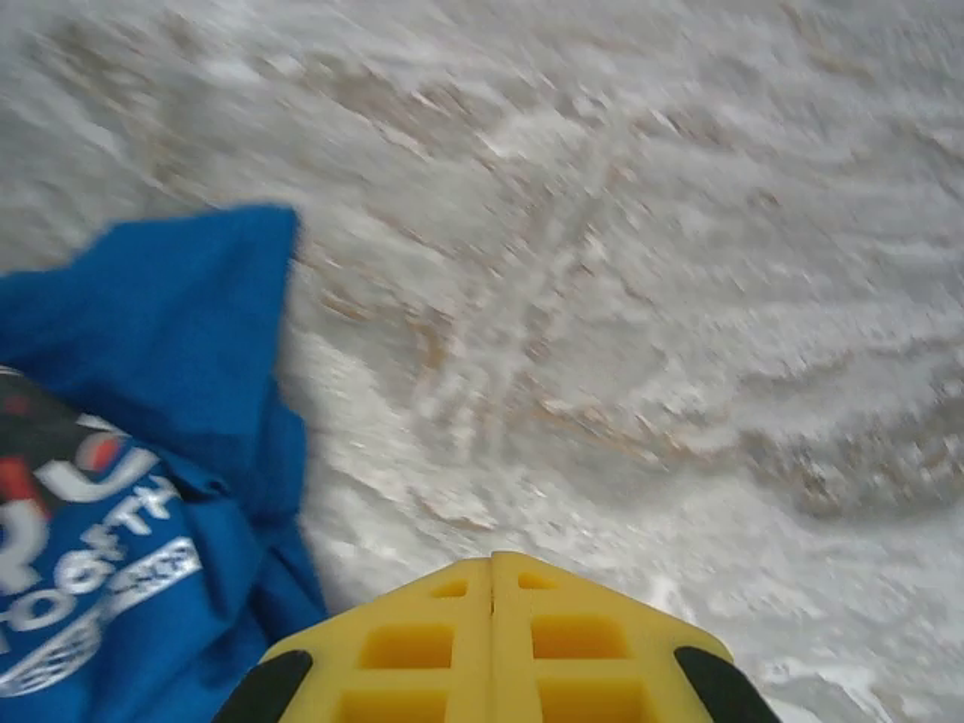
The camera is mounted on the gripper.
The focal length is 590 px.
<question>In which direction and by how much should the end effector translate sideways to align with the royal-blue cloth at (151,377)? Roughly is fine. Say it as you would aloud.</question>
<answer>left by fifteen centimetres</answer>
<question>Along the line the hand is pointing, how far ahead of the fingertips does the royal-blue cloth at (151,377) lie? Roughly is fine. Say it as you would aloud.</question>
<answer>sixteen centimetres</answer>
